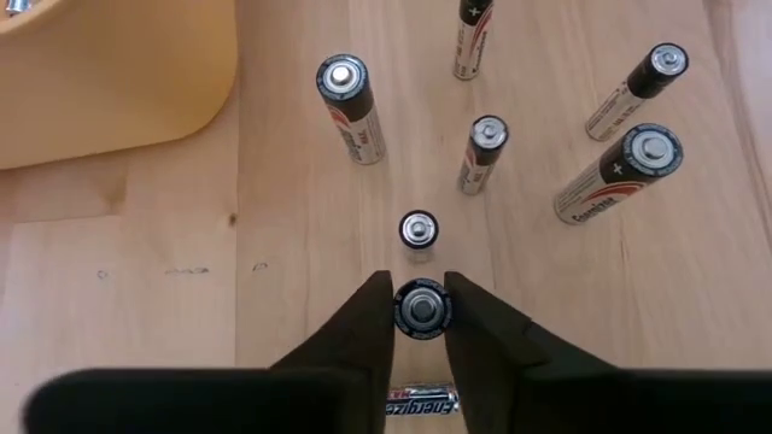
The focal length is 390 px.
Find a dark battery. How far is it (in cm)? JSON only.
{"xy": [344, 88], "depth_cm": 10.1}
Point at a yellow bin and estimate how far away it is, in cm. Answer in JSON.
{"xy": [118, 65], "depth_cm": 10.2}
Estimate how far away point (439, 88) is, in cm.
15.2
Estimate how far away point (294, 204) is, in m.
0.146
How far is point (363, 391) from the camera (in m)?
0.049
